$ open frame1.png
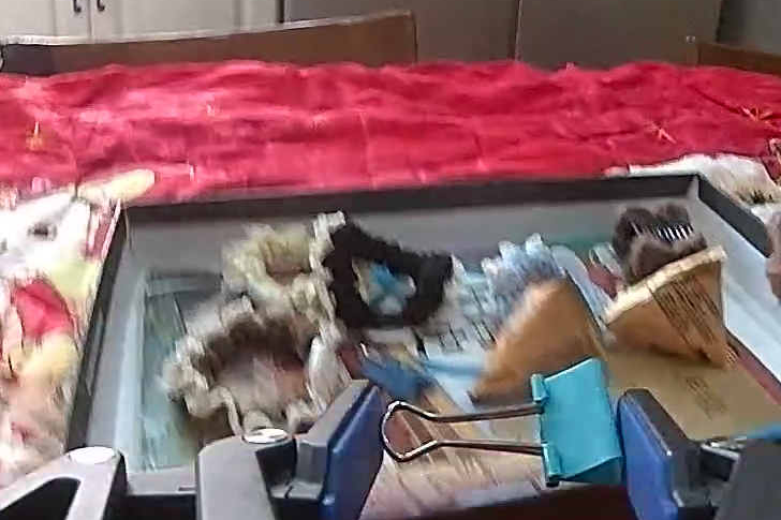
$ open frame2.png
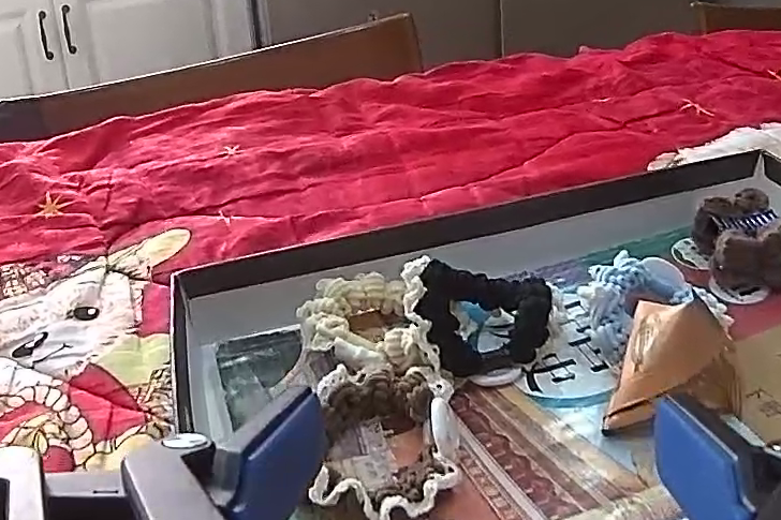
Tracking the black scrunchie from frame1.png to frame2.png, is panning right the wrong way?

no

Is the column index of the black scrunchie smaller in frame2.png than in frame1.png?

no

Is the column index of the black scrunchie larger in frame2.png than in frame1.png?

yes

